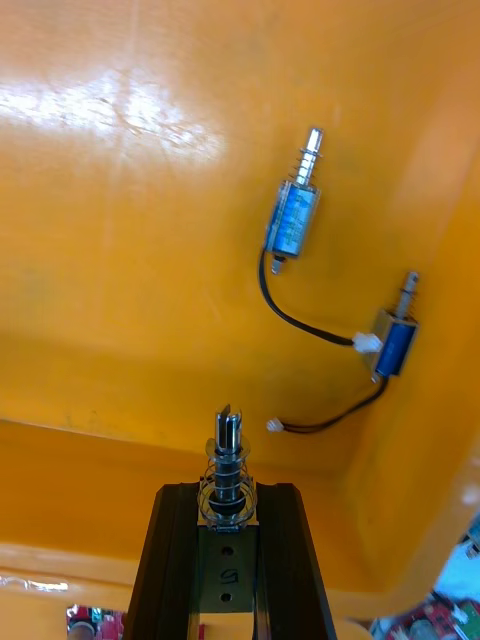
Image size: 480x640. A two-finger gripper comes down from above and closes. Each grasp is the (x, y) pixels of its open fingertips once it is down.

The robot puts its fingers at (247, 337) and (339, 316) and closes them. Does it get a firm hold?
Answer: No

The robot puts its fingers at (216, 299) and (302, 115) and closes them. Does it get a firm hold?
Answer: No

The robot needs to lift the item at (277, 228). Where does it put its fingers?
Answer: [[230, 267], [328, 244]]

